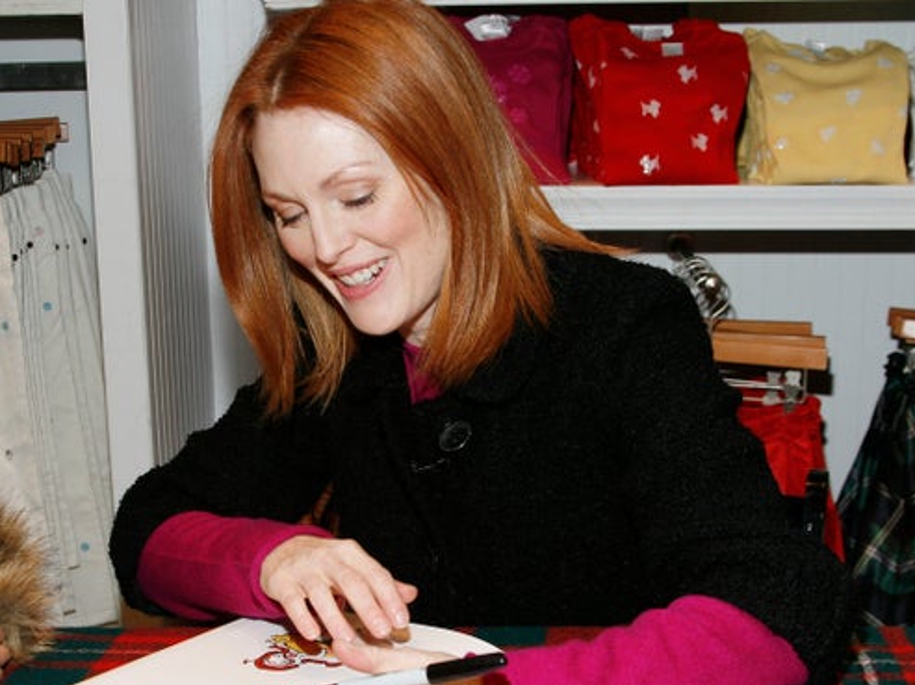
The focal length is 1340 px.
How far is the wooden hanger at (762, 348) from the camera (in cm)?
239.1
